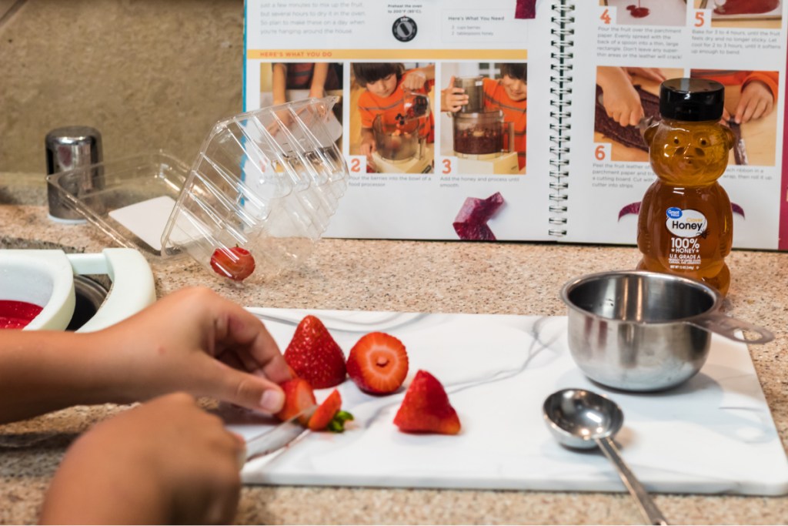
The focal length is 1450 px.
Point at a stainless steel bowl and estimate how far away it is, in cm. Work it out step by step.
Pixel: (646, 327)
Edge pixels: (569, 326), (772, 335)
Apparent size = √((772 − 569)² + (335 − 326)²) = 203 px
Actual size ≈ 12.4 cm
Distance from the camera = focal length × actual size / apparent size = 1450 × 12.4 / 203 = 88.6 cm
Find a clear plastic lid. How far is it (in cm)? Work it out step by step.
Pixel: (227, 192)
Edge pixels: (90, 220), (345, 168)
Apparent size = √((345 − 90)² + (220 − 168)²) = 260 px
Actual size ≈ 20.2 cm
Distance from the camera = focal length × actual size / apparent size = 1450 × 20.2 / 260 = 112.7 cm
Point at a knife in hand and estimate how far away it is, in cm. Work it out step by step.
Pixel: (278, 435)
Edge pixels: (246, 455), (317, 407)
Apparent size = √((317 − 246)² + (455 − 407)²) = 86 px
Actual size ≈ 4.9 cm
Distance from the camera = focal length × actual size / apparent size = 1450 × 4.9 / 86 = 82.6 cm
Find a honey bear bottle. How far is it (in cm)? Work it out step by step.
Pixel: (688, 185)
Edge pixels: (688, 78), (688, 276)
Apparent size = 276 − 78 = 198 px
Actual size ≈ 13.9 cm
Distance from the camera = focal length × actual size / apparent size = 1450 × 13.9 / 198 = 101.8 cm
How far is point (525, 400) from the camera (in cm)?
89.0
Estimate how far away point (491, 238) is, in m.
1.153
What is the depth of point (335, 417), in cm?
85.8
